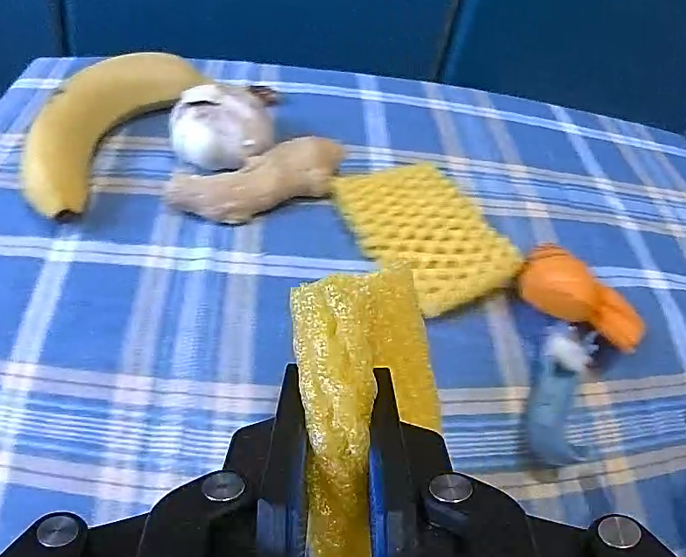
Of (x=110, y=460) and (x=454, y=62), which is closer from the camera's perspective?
(x=110, y=460)

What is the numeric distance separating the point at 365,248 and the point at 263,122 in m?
0.085

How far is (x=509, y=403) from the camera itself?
21.0cm

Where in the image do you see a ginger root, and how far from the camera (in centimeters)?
(250,186), 24.6 centimeters

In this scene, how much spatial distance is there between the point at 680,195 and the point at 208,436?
35.5 cm

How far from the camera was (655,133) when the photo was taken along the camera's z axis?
1.325 feet

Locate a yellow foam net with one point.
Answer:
(355, 395)

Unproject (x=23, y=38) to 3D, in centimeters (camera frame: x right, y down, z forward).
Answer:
(-29.0, -21.2, 39.1)

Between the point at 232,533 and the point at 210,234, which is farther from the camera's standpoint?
the point at 210,234

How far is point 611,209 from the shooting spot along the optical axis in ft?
1.013

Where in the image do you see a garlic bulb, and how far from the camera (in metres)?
[215, 132], 0.254 metres

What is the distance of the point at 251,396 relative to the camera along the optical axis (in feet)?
0.642

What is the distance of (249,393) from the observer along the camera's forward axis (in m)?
0.196

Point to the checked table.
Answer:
(3, 343)

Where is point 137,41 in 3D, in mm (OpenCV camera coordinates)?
(-188, -214, 434)

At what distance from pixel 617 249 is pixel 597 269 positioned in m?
0.029

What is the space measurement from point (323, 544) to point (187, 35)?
1.517 ft

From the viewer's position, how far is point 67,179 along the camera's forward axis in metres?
0.226

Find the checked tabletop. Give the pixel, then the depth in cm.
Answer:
[91,388], 18.5 cm

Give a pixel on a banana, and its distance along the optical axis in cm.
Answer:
[74, 132], 24.2 cm

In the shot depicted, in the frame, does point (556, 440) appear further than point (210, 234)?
No

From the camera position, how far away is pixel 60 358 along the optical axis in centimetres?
19.0

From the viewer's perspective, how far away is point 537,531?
7.2 centimetres
